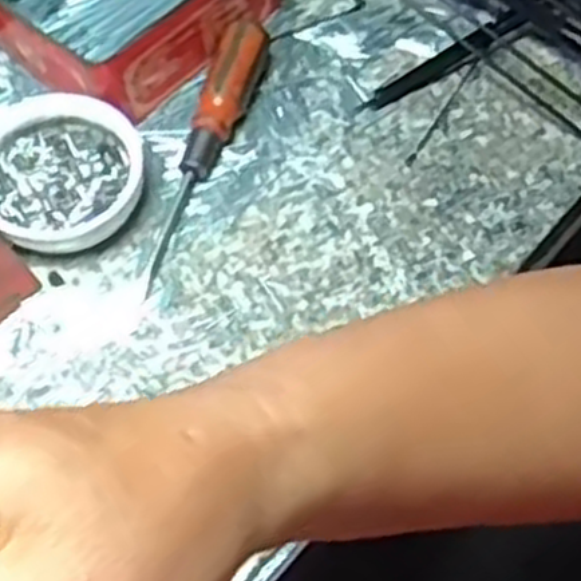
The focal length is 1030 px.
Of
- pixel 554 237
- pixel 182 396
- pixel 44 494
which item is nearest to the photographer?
pixel 44 494

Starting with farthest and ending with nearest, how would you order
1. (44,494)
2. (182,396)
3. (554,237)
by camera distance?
1. (554,237)
2. (182,396)
3. (44,494)

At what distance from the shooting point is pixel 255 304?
44.9cm

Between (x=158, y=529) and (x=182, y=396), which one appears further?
(x=182, y=396)

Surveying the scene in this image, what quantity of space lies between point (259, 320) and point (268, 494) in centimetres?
22.2

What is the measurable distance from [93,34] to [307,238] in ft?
0.45

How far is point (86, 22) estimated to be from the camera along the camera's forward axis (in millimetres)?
488

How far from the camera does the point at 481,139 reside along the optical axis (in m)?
0.49

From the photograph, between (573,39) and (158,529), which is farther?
(573,39)

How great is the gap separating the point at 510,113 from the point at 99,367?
229mm

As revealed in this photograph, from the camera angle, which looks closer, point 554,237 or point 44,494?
point 44,494

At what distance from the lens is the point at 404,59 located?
0.52m

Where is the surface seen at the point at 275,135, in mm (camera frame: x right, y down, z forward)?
(-7, -73, 494)

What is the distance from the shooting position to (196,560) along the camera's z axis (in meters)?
0.20

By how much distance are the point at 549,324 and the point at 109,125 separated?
25.0 cm

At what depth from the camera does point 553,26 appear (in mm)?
508

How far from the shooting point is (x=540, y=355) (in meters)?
0.29

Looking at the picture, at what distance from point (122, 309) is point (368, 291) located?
0.347 ft

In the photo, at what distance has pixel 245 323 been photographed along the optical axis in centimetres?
44.5

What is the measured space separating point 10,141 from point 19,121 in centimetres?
1.0

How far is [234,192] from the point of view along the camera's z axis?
47.8 cm

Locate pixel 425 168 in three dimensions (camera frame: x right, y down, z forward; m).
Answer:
(0.064, -0.058, 0.484)

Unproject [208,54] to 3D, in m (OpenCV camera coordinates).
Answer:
(-0.039, -0.113, 0.502)
